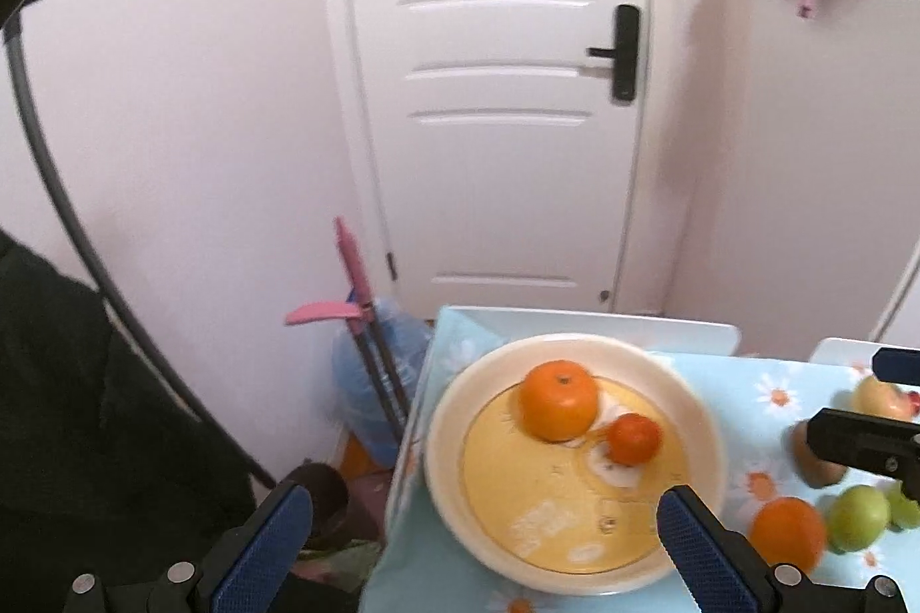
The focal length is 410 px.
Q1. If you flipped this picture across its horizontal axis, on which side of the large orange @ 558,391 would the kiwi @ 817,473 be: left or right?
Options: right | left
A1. right

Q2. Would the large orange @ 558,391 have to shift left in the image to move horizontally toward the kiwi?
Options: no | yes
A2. no

